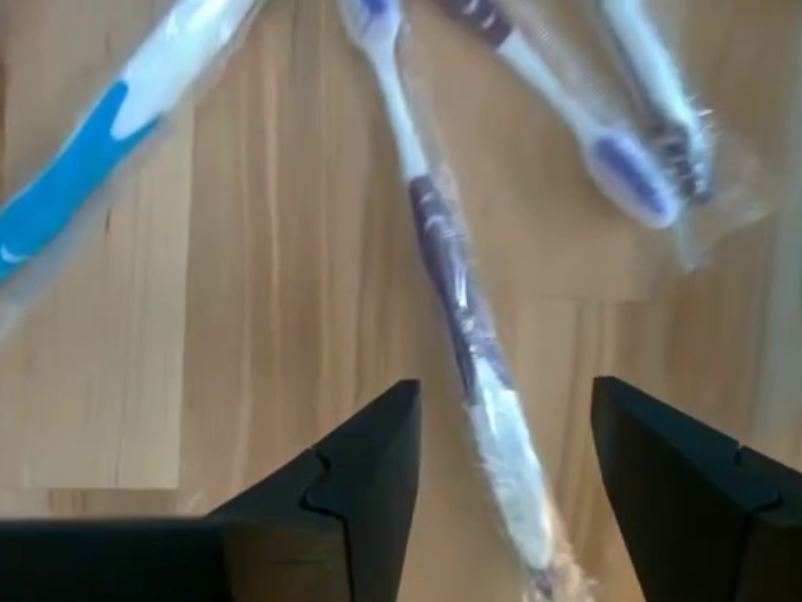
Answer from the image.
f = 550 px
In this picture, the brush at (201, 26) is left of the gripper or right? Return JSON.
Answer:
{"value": "left"}
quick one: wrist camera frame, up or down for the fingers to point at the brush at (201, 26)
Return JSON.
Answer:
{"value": "up"}
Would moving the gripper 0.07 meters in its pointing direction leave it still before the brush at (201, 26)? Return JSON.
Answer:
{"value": false}
